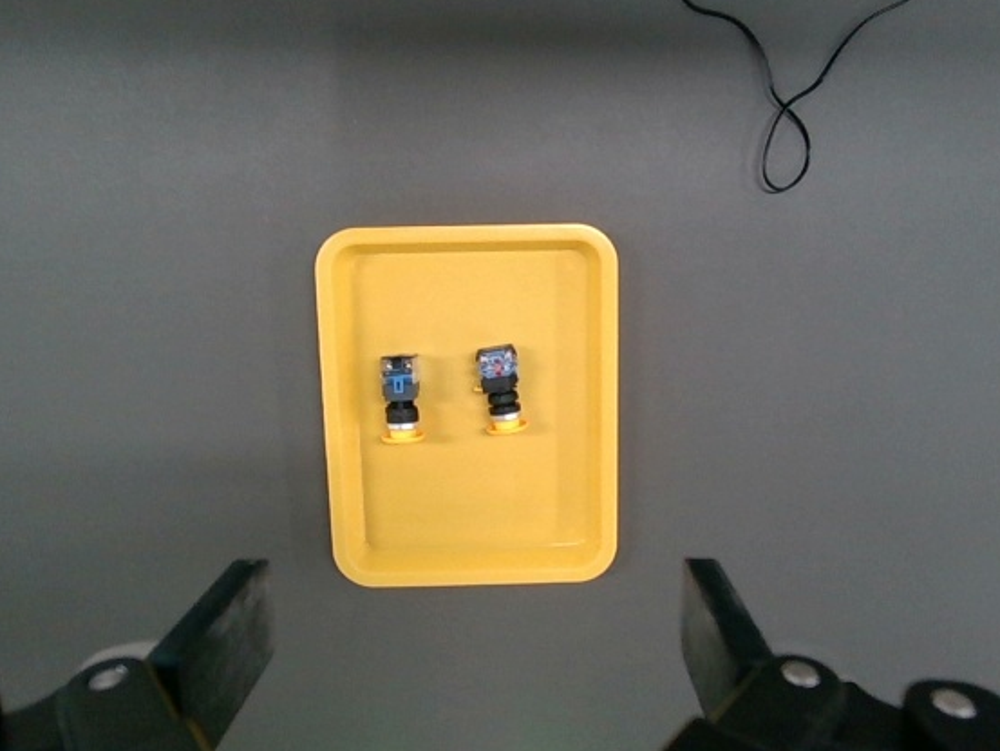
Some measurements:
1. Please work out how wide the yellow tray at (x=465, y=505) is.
0.26 m or so.
